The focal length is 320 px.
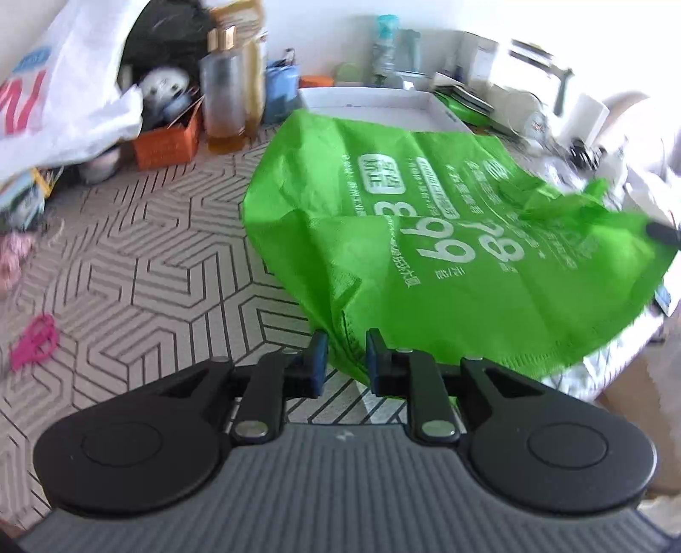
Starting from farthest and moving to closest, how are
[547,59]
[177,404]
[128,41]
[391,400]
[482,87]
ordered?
[482,87] > [547,59] > [128,41] > [391,400] > [177,404]

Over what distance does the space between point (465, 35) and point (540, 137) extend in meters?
0.295

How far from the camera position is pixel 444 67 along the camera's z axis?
62.4cm

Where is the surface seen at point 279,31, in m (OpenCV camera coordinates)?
(-0.122, -0.445, 0.485)

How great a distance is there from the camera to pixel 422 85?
57.8cm

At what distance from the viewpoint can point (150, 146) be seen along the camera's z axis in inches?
13.91

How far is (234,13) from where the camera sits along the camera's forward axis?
1.113 feet

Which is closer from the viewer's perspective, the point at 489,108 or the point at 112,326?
the point at 112,326

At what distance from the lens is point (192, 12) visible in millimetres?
327

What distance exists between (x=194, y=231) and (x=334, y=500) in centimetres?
31.1

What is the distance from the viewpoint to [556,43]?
2.028ft

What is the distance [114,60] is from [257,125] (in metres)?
0.243

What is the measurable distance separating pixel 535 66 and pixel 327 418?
0.753 meters

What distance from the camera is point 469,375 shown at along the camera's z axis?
0.278 ft

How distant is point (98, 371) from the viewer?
18.3cm

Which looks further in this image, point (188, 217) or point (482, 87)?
point (482, 87)

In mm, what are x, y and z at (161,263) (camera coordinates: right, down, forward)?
(-173, 1, 268)

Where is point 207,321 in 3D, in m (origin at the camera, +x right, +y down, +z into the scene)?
(-0.107, 0.047, 0.233)

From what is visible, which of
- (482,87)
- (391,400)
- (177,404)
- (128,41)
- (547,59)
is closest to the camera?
(177,404)

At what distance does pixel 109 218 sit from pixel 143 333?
0.187 metres

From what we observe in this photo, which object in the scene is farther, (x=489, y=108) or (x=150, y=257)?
(x=489, y=108)

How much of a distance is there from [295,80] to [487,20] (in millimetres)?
537

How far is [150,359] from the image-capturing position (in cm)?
20.1
